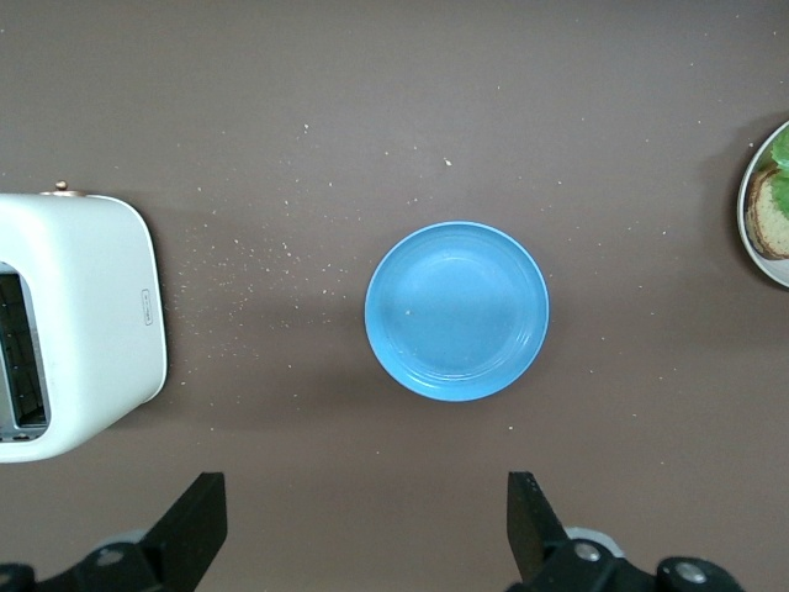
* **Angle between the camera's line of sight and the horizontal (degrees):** 80 degrees
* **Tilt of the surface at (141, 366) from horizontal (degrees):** 90 degrees
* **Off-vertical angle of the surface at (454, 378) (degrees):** 66 degrees
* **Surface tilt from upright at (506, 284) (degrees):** 80 degrees
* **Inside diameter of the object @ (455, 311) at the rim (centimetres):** 18 centimeters
